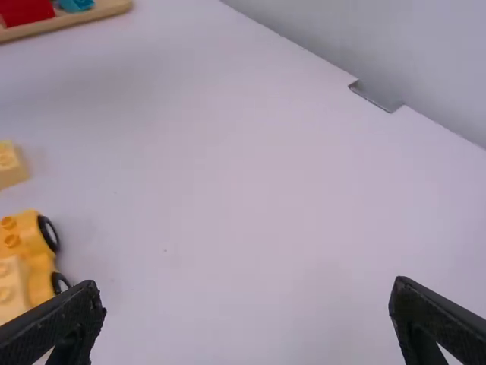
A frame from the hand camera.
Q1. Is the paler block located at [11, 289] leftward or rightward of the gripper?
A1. Left.

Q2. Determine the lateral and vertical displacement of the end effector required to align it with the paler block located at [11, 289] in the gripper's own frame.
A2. Left by 12.8 centimetres / down by 4.9 centimetres.

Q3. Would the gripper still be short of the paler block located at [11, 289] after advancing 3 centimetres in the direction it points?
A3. Yes.

